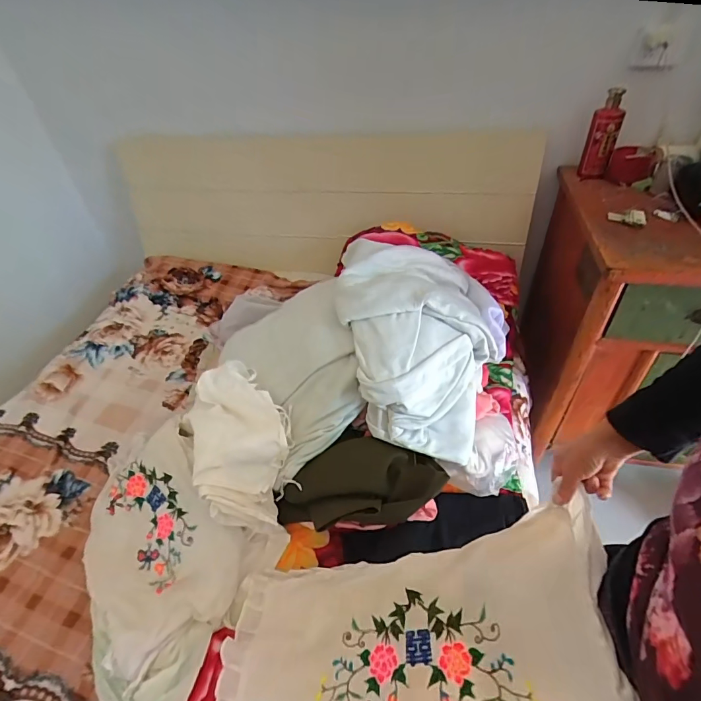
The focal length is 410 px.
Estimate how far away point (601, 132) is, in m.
1.027
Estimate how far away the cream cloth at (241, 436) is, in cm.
84.9
